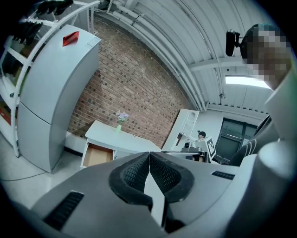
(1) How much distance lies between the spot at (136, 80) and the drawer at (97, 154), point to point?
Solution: 134.9 cm
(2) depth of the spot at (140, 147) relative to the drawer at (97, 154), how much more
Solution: 34.7 cm
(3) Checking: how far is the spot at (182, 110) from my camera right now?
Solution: 204.6 cm
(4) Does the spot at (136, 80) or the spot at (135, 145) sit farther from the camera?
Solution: the spot at (136, 80)
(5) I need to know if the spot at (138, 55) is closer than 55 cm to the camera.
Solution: no
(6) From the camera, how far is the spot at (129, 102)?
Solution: 127.3 cm
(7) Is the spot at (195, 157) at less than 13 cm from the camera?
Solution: no
